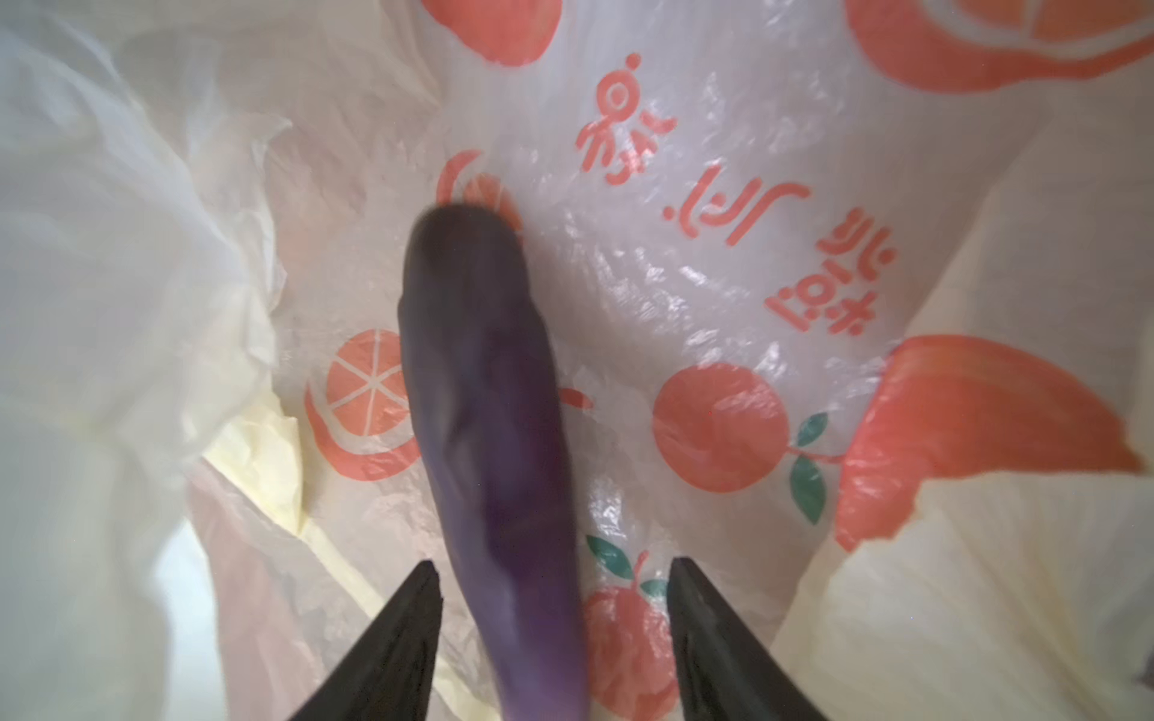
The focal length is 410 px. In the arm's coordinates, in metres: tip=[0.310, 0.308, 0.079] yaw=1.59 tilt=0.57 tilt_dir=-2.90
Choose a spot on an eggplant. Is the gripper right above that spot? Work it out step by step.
Eggplant: pixel (482, 374)
Where the gripper would land: (564, 530)
Error right in the image ≈ -0.024 m
Error up in the image ≈ 0.046 m
Image right, in the arm's axes = (cos(yaw), sin(yaw)) = (cos(1.59), sin(1.59)) = (-0.019, 1.000)
Image up, in the arm's axes = (-sin(yaw), cos(yaw)) = (-1.000, -0.019)
Move = error right × image right + error up × image up = -0.024 × (-0.019, 1.000) + 0.046 × (-1.000, -0.019) = (-0.046, -0.025) m
New position = tip + move = (0.310, 0.308) + (-0.046, -0.025) = (0.264, 0.283) m
Length of the move = √((-0.046)² + (-0.025)²) = 0.052 m
Lined up (within 0.02 m)? 0.052 ≥ 0.02, so no
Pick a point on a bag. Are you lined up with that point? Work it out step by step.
Bag: pixel (719, 187)
Where the gripper would land: (564, 530)
Error right in the image ≈ 0.045 m
Error up in the image ≈ 0.092 m
Image right, in the arm's axes = (cos(yaw), sin(yaw)) = (cos(1.59), sin(1.59)) = (-0.019, 1.000)
Image up, in the arm's axes = (-sin(yaw), cos(yaw)) = (-1.000, -0.019)
Move = error right × image right + error up × image up = 0.045 × (-0.019, 1.000) + 0.092 × (-1.000, -0.019) = (-0.093, 0.043) m
New position = tip + move = (0.310, 0.308) + (-0.093, 0.043) = (0.217, 0.351) m
Length of the move = √((-0.093)² + 0.043²) = 0.102 m
Lined up (within 0.02 m)? 0.102 ≥ 0.02, so no
